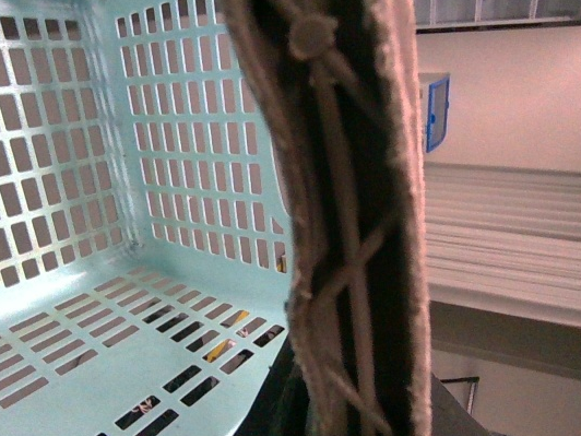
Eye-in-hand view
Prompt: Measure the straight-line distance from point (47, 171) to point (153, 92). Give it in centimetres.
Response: 9.2

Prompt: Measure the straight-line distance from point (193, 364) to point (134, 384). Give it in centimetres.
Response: 3.5

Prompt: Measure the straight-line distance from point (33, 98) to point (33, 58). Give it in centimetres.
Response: 2.6

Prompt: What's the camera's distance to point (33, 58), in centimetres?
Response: 29.1

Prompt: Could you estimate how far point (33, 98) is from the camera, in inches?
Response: 11.6

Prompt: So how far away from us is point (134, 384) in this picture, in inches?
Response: 9.9

